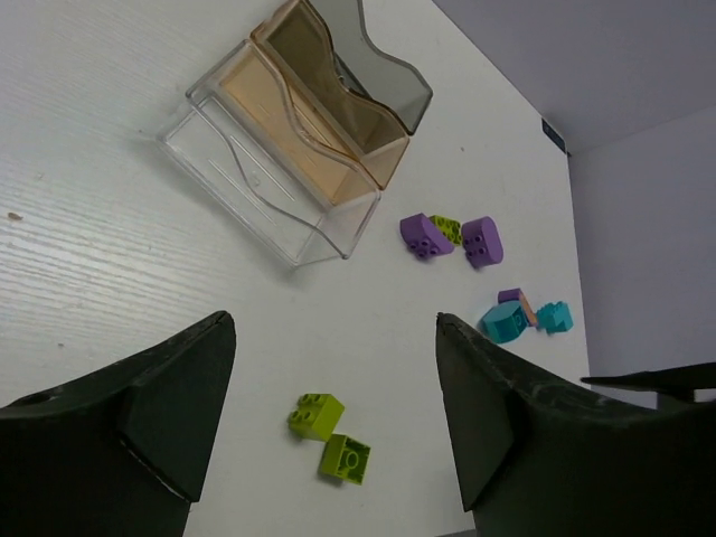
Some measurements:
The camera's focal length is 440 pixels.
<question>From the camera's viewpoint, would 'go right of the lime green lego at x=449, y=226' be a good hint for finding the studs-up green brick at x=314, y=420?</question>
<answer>No.</answer>
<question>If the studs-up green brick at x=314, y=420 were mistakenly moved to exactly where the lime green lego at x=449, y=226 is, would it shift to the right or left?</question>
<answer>Right.</answer>
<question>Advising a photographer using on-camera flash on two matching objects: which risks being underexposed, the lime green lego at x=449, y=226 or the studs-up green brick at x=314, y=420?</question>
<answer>The lime green lego.</answer>
